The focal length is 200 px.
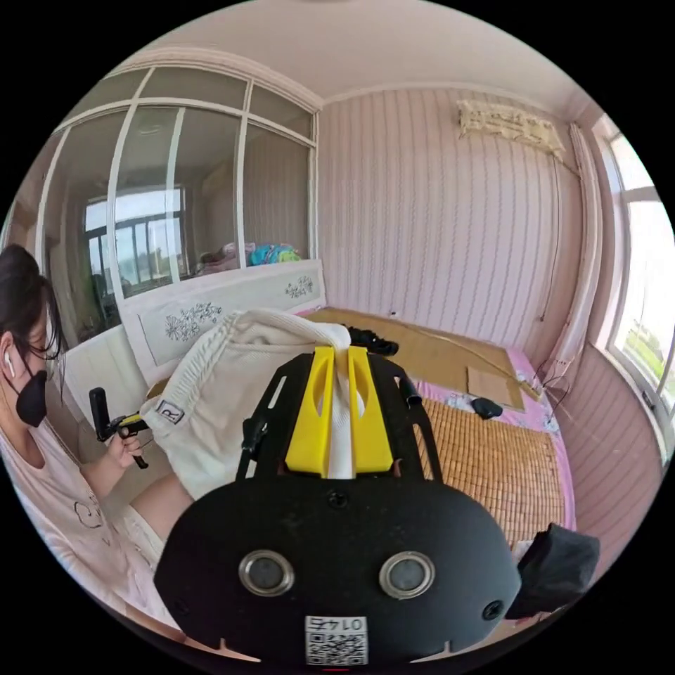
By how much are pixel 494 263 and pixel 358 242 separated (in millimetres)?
1280

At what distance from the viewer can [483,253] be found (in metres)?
1.28

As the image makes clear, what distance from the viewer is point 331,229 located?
6.169ft

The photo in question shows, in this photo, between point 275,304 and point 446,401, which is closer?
point 446,401

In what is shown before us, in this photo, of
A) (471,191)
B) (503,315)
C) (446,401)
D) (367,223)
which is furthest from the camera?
(367,223)

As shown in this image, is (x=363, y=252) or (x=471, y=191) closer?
(x=471, y=191)

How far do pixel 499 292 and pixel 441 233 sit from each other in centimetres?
71.2

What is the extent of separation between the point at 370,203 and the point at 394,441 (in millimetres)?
2058

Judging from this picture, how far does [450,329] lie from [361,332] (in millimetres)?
922

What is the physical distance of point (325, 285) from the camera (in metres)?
2.20

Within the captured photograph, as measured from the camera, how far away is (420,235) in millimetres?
1500

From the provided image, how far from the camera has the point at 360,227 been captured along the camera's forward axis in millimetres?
1732

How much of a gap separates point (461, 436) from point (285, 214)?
2603mm

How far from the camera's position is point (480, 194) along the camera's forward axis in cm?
107.6

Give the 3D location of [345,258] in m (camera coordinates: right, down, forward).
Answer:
(0.079, -0.899, 1.955)

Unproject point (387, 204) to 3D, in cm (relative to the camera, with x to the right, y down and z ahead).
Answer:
(44.9, -128.0, 151.0)

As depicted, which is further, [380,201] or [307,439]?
[380,201]

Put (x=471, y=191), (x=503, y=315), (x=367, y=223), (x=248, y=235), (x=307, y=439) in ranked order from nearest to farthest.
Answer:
(x=307, y=439) < (x=471, y=191) < (x=503, y=315) < (x=367, y=223) < (x=248, y=235)

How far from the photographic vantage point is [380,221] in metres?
1.62

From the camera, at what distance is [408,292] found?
1780 millimetres

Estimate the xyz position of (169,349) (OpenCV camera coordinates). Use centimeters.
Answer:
(-103.0, 3.4, 94.2)

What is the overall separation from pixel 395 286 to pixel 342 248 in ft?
2.25

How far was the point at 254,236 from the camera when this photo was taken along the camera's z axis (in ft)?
7.66
